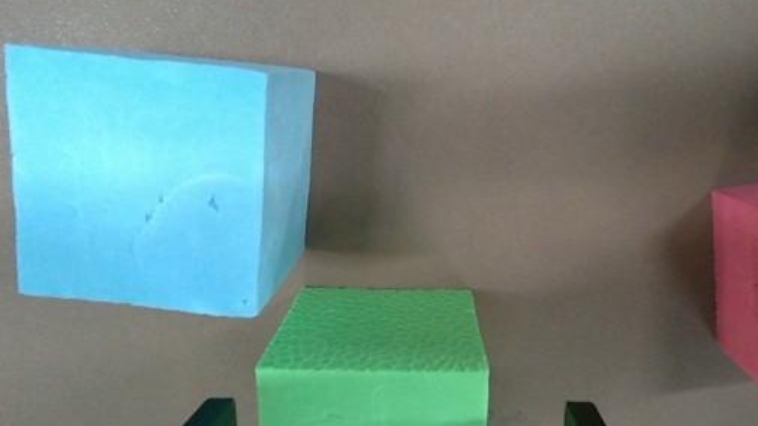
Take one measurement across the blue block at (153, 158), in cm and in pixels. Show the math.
True size ≈ 6.0 cm
Edge pixels: (142, 304), (161, 56)
Size in pixels = √((161 - 142)² + (304 - 56)²) = 249 px
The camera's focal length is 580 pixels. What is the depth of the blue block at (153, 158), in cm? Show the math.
Depth = focal length × true size / size in pixels = 580 × 6.0 / 249 = 14.0 cm
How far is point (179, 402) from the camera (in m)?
0.214
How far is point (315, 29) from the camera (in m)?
0.184
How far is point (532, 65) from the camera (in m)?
0.187
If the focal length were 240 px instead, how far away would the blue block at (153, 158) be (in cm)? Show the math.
Depth = focal length × true size / size in pixels = 240 × 6.0 / 249 = 5.8 cm
